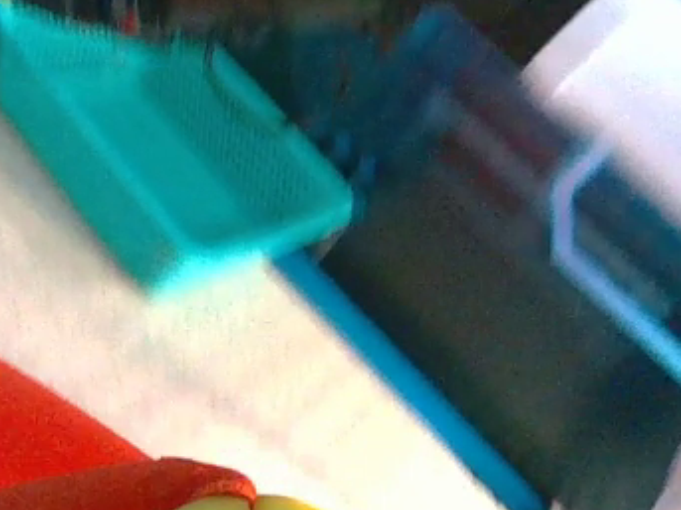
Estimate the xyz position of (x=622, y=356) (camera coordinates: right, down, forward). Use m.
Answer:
(0.260, 0.094, 0.757)

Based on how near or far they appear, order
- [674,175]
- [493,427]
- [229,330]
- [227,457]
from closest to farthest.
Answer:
[674,175] → [227,457] → [229,330] → [493,427]

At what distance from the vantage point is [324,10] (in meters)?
0.344

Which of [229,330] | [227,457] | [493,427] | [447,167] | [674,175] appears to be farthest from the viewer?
[493,427]

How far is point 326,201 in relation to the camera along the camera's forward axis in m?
0.808

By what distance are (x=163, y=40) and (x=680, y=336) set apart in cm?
55.2

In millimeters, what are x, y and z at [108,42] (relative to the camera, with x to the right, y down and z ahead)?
(-260, -239, 842)

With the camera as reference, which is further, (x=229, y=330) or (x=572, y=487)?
(x=572, y=487)

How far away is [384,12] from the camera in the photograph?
339mm

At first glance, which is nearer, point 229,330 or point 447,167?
point 229,330

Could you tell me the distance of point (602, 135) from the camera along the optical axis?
0.335 metres

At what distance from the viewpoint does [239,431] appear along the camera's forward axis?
25.65 inches

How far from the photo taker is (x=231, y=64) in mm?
863

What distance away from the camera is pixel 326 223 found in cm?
78.0

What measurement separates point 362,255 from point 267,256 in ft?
0.345

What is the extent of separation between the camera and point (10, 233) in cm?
64.8

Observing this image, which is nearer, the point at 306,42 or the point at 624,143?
the point at 624,143

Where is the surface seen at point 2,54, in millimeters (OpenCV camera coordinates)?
(-314, -187, 686)

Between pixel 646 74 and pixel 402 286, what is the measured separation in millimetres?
548

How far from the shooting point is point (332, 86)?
0.819 meters

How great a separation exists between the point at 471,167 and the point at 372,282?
0.175 meters

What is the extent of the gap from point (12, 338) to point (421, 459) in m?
0.406

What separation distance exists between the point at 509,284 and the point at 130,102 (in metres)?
0.468
